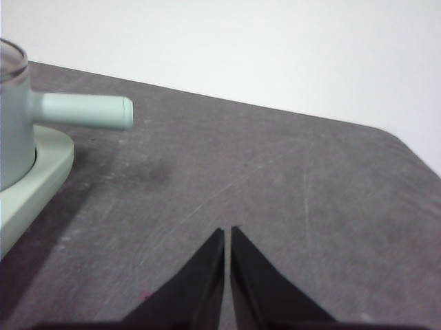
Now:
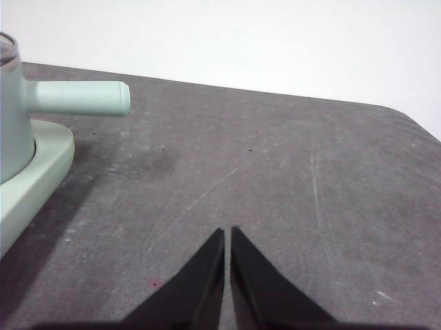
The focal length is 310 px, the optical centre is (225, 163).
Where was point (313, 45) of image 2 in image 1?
[312, 65]
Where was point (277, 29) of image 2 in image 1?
[278, 47]
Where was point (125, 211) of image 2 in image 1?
[120, 221]
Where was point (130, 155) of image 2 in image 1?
[127, 164]
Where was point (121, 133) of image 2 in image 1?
[120, 141]
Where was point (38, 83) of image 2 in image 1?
[44, 95]
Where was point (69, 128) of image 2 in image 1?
[69, 135]
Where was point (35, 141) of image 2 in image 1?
[36, 148]
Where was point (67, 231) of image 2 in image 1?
[62, 239]
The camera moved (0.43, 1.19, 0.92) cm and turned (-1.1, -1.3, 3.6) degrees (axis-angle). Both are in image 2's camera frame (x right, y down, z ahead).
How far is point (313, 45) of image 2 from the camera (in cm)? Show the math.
In image 1: (312, 65)
Lens distortion: small
Without the rotation = (312, 65) rotated by (1.1, 1.3, -3.6) degrees = (314, 52)
Disparity in y = 52 - 45 = 7 px, too small to triangulate
Depth by eye ≈ 67.4 cm
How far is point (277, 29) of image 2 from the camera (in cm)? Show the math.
In image 1: (278, 47)
Lens distortion: small
Without the rotation = (278, 47) rotated by (1.1, 1.3, -3.6) degrees = (278, 36)
Disparity in y = 36 - 29 = 7 px, too small to triangulate
Depth by eye ≈ 65.9 cm
